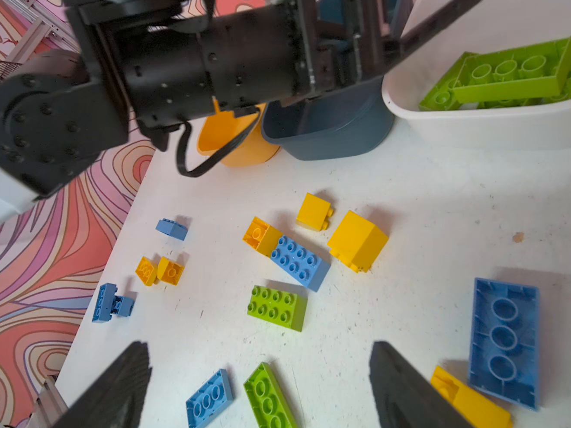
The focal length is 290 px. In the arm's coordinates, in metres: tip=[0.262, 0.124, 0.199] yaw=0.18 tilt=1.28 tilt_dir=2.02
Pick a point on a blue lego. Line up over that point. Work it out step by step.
Blue lego: pixel (503, 372)
Spot straight below the gripper: (428, 409)
Error right in the picture ≈ 0.054 m
Error up in the picture ≈ 0.013 m
Picture right, in the arm's axes = (cos(yaw), sin(yaw)) = (cos(0.18), sin(0.18)) = (0.984, 0.179)
Picture up, in the arm's axes = (-sin(yaw), cos(yaw)) = (-0.179, 0.984)
Move = error right · picture right + error up · picture up = 0.054 · (0.984, 0.179) + 0.013 · (-0.179, 0.984) = (0.051, 0.022) m
New position = tip + move = (0.262, 0.124) + (0.051, 0.022) = (0.313, 0.146) m
Distance to move = √(0.051² + 0.022²) = 0.056 m
Lined up already (within 0.02 m)? 0.056 ≥ 0.02, so no
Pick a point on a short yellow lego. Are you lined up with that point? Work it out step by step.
Short yellow lego: pixel (356, 244)
Spot straight below the gripper: (428, 409)
Error right in the picture ≈ -0.008 m
Error up in the picture ≈ 0.112 m
Picture right, in the arm's axes = (cos(yaw), sin(yaw)) = (cos(0.18), sin(0.18)) = (0.984, 0.179)
Picture up, in the arm's axes = (-sin(yaw), cos(yaw)) = (-0.179, 0.984)
Move = error right · picture right + error up · picture up = -0.008 · (0.984, 0.179) + 0.112 · (-0.179, 0.984) = (-0.028, 0.109) m
New position = tip + move = (0.262, 0.124) + (-0.028, 0.109) = (0.234, 0.233) m
Distance to move = √((-0.028)² + 0.109²) = 0.113 m
Lined up (within 0.02 m)? 0.113 ≥ 0.02, so no
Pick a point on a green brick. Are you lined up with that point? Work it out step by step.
Green brick: pixel (267, 400)
Spot straight below the gripper: (428, 409)
Error right in the picture ≈ -0.139 m
Error up in the picture ≈ 0.016 m
Picture right, in the arm's axes = (cos(yaw), sin(yaw)) = (cos(0.18), sin(0.18)) = (0.984, 0.179)
Picture up, in the arm's axes = (-sin(yaw), cos(yaw)) = (-0.179, 0.984)
Move = error right · picture right + error up · picture up = -0.139 · (0.984, 0.179) + 0.016 · (-0.179, 0.984) = (-0.140, -0.009) m
New position = tip + move = (0.262, 0.124) + (-0.140, -0.009) = (0.122, 0.115) m
Distance to move = √((-0.140)² + (-0.009)²) = 0.140 m
Lined up (within 0.02 m)? 0.140 ≥ 0.02, so no
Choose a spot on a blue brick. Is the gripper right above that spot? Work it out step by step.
Blue brick: pixel (212, 399)
Spot straight below the gripper: (428, 409)
Error right in the picture ≈ -0.215 m
Error up in the picture ≈ 0.024 m
Picture right, in the arm's axes = (cos(yaw), sin(yaw)) = (cos(0.18), sin(0.18)) = (0.984, 0.179)
Picture up, in the arm's axes = (-sin(yaw), cos(yaw)) = (-0.179, 0.984)
Move = error right · picture right + error up · picture up = -0.215 · (0.984, 0.179) + 0.024 · (-0.179, 0.984) = (-0.216, -0.015) m
New position = tip + move = (0.262, 0.124) + (-0.216, -0.015) = (0.046, 0.109) m
Distance to move = √((-0.216)² + (-0.015)²) = 0.217 m
Lined up (within 0.02 m)? 0.217 ≥ 0.02, so no
